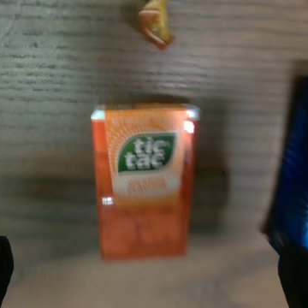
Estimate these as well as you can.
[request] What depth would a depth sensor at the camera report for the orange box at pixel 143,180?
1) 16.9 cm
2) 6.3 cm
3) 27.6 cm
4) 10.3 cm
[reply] 4
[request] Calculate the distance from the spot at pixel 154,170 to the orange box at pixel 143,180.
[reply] 0.5 cm
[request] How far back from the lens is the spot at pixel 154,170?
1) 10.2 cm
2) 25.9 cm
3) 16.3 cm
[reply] 1
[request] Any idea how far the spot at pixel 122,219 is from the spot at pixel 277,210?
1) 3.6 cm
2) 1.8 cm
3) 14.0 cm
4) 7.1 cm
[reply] 4
